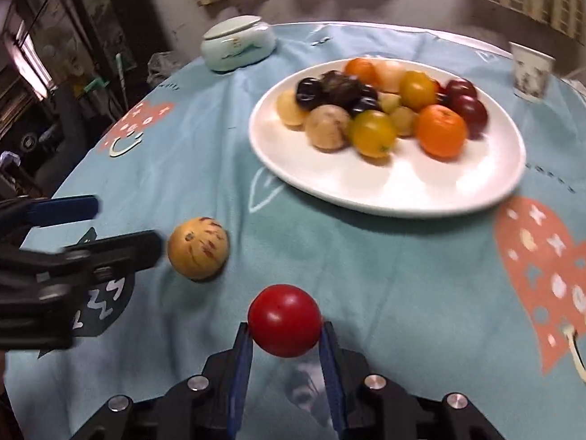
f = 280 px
**Question:** For a two-finger grasp, how wide is the red tomato at 285,317, in cm? Number only.
**Answer:** 3.1

**Question:** I'm trying to figure out if the red tomato at 285,317 or the white plate at 416,185 is closer to the camera. Which?
**Answer:** red tomato

